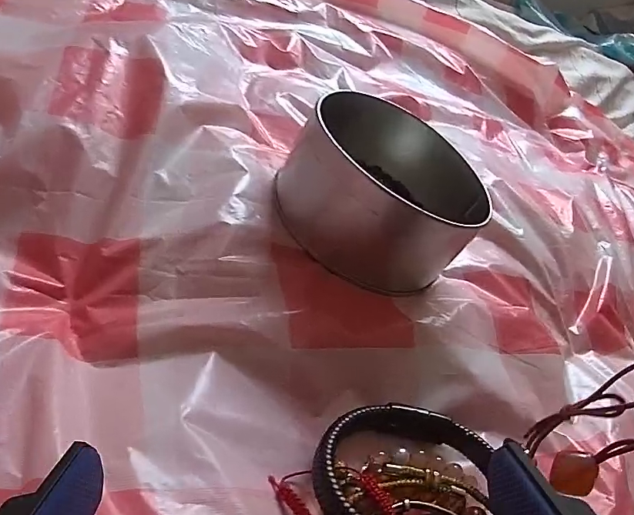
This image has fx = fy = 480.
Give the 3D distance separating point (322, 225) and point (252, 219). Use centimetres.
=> 3.2 cm
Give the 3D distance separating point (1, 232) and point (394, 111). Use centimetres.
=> 20.5 cm
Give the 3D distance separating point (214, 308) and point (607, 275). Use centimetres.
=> 29.6 cm
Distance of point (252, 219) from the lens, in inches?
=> 8.3 in
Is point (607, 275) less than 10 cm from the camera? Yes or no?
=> no
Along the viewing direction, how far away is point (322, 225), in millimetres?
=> 204 mm
